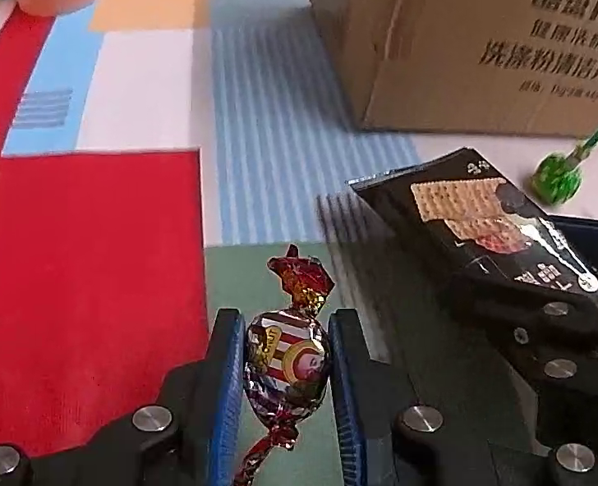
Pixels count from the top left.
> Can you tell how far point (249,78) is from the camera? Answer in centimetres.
Somewhere near 27.0 centimetres.
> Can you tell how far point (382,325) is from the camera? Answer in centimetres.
Somewhere near 18.9 centimetres.
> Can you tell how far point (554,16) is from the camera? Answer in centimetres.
Somewhere near 19.9 centimetres.
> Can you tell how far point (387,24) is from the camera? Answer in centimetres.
Somewhere near 20.0 centimetres.
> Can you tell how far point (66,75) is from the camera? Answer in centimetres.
Somewhere near 25.4 centimetres.
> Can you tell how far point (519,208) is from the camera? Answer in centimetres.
Somewhere near 17.7 centimetres.
